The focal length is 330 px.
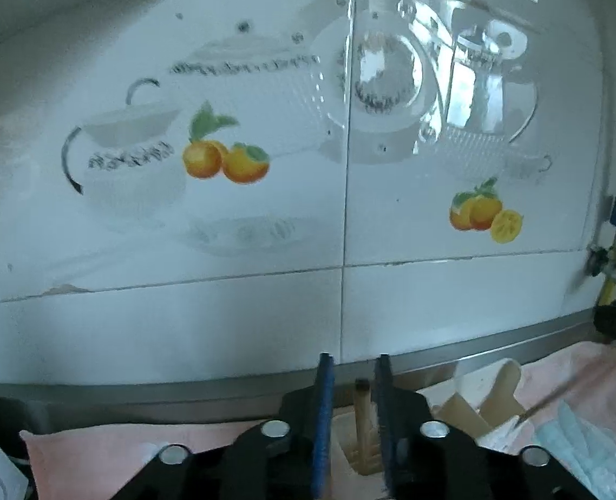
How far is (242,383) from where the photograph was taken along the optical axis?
0.307 metres

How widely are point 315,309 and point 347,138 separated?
152 mm

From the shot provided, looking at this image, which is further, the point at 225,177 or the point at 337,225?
the point at 337,225

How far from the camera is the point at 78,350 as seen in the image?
27.1 centimetres

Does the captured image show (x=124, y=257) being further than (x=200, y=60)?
Yes

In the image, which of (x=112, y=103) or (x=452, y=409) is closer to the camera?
(x=112, y=103)

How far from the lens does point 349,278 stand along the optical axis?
29.4 cm

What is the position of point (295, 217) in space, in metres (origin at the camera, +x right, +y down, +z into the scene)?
(-0.010, -0.026, 0.265)

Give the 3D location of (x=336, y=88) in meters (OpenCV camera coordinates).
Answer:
(0.018, -0.123, 0.233)

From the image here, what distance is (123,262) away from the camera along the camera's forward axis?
0.824ft

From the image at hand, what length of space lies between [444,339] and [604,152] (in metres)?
0.331

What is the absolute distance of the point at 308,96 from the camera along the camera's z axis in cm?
23.2

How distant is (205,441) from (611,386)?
0.604 meters

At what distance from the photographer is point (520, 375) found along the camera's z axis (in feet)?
0.852

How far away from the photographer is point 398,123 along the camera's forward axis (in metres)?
0.250

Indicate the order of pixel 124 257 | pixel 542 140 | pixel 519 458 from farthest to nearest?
pixel 542 140, pixel 124 257, pixel 519 458

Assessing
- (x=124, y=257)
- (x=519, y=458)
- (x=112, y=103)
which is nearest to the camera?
(x=519, y=458)

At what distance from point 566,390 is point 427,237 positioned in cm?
37.4

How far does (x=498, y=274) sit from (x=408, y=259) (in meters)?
0.121

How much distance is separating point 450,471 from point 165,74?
0.270 m

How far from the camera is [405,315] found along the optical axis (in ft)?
1.052

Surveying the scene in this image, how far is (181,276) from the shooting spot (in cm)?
26.6

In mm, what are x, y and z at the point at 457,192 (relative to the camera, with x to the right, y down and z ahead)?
(135, -55, 281)
